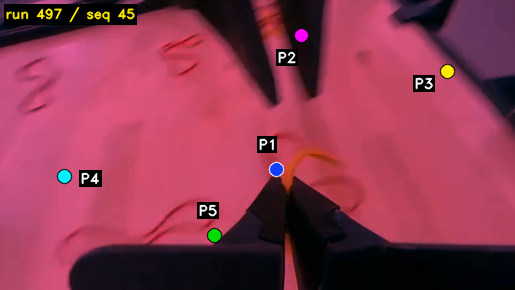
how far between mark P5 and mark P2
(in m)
0.180 metres

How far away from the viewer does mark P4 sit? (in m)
0.303 metres

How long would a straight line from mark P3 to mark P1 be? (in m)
0.228 metres

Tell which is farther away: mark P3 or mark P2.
Mark P3

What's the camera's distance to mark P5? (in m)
0.235 metres

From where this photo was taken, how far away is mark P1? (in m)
0.263 metres

